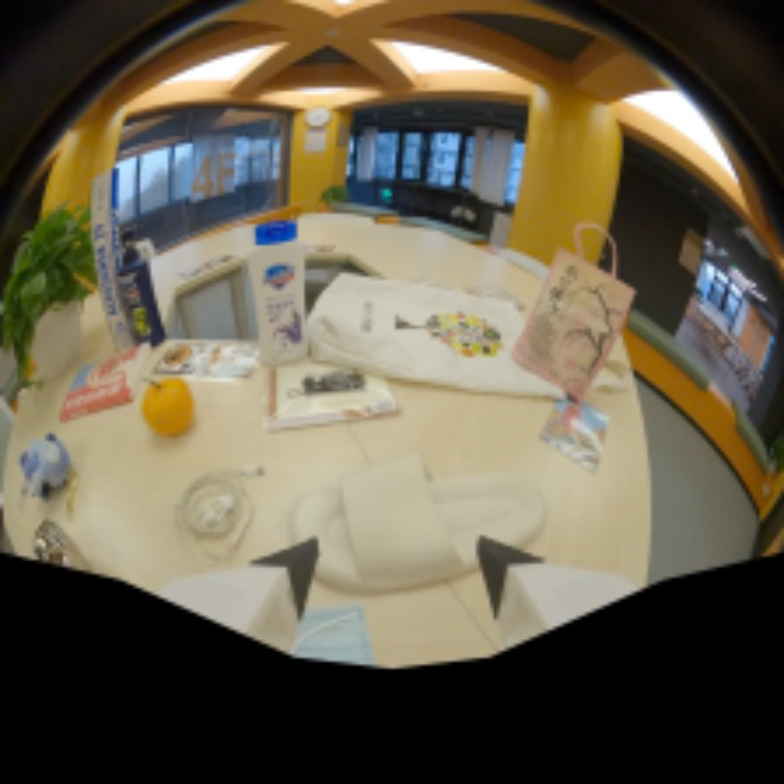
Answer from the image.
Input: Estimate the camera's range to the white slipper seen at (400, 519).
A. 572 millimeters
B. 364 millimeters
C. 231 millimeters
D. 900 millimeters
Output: C
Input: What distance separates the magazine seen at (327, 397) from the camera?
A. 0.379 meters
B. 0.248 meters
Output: A
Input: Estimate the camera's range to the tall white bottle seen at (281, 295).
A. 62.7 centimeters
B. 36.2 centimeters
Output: B
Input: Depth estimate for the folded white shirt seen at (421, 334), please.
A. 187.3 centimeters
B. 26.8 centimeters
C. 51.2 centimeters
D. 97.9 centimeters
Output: C
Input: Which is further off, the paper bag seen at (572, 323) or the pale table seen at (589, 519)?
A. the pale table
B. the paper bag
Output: B
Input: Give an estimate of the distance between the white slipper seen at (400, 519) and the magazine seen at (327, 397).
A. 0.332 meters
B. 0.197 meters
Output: B
